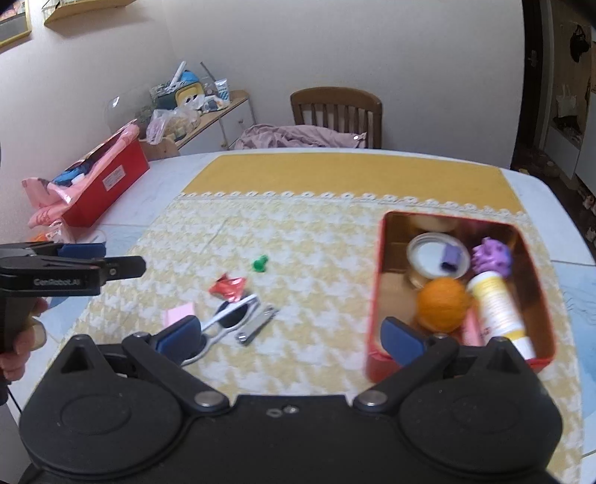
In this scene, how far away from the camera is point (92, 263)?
16.5 cm

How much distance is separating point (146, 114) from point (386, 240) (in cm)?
98.7

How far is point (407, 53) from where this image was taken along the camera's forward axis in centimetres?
84.5

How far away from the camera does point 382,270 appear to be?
32.6 centimetres

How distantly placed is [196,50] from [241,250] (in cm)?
123.3

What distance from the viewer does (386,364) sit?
0.648ft

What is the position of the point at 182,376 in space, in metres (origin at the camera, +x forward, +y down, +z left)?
(0.063, 0.032, 0.028)

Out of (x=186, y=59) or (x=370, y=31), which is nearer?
(x=370, y=31)

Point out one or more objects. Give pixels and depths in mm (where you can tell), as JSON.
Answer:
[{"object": "orange ball", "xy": [442, 303], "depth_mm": 223}, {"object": "round lid", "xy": [431, 257], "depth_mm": 294}, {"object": "red tin", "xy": [373, 298]}, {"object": "sunglasses", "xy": [227, 324], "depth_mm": 304}, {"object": "purple spiky ball", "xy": [492, 257], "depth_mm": 249}, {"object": "metal nail clipper", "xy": [256, 324], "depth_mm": 299}]

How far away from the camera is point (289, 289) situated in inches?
13.23

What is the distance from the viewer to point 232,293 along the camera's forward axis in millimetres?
321

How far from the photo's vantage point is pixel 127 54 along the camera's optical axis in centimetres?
75.2

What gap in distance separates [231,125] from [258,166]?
0.607 meters

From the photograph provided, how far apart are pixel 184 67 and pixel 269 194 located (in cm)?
103.5

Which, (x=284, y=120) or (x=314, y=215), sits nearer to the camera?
(x=314, y=215)

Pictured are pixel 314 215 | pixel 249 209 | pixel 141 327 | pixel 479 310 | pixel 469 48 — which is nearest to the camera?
pixel 479 310

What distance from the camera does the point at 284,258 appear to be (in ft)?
1.230

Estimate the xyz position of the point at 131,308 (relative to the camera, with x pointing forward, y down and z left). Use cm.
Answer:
(34.9, 7.9, 23.3)
